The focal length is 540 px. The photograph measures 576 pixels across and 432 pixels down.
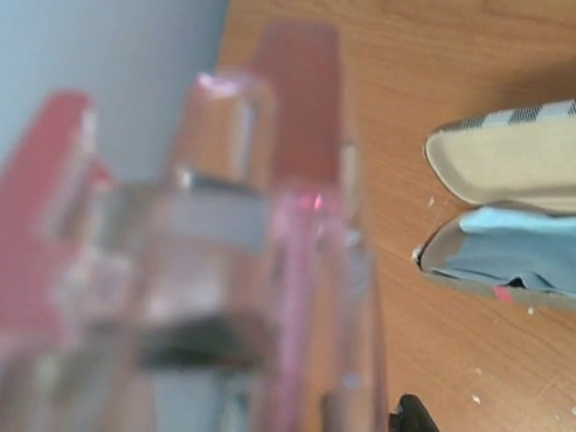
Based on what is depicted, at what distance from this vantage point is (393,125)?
16.18 inches

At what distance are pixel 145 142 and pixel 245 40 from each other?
0.730 feet

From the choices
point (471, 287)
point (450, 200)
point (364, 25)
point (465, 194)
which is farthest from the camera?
point (364, 25)

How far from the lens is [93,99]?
723 millimetres

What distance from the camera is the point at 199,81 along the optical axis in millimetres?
772

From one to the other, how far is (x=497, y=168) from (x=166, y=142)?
1.848ft

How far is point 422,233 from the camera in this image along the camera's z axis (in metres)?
0.378

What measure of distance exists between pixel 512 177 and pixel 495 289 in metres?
0.077

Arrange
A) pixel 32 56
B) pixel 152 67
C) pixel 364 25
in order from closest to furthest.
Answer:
pixel 364 25, pixel 32 56, pixel 152 67

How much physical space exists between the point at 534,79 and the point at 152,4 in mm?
554

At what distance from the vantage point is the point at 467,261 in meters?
0.303

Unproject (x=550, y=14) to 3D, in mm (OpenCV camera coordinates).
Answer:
(154, -119, 301)

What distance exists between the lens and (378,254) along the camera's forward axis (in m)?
0.417

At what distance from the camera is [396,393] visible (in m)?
0.389

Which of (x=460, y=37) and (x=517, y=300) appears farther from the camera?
(x=460, y=37)

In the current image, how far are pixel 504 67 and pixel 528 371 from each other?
18.7 cm

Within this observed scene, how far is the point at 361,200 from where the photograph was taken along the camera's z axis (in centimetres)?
44.2

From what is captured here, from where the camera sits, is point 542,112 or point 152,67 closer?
point 542,112

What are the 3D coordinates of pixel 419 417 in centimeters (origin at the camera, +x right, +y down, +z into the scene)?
(2.0, 3.1, 7.9)

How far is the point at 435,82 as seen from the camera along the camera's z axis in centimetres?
37.6

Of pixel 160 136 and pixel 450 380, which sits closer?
pixel 450 380

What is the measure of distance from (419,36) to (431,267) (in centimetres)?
18.4

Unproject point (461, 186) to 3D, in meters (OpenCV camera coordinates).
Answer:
(0.110, -0.019, 0.332)
